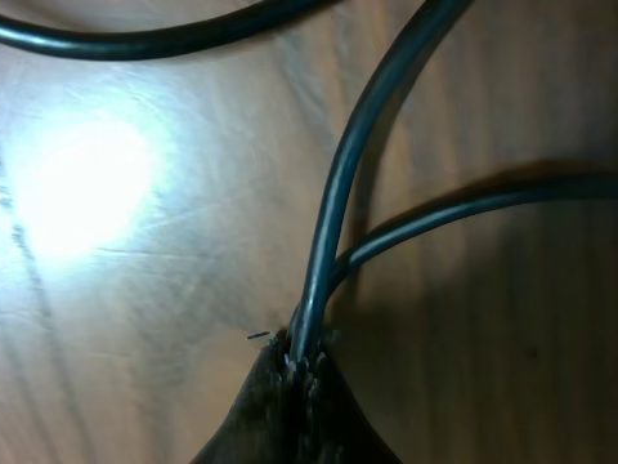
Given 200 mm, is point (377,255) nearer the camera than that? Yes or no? Yes
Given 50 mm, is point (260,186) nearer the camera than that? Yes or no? No
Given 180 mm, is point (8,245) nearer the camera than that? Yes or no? Yes
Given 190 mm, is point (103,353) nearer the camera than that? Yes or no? Yes
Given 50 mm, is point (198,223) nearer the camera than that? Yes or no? No
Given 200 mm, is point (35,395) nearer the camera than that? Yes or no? Yes
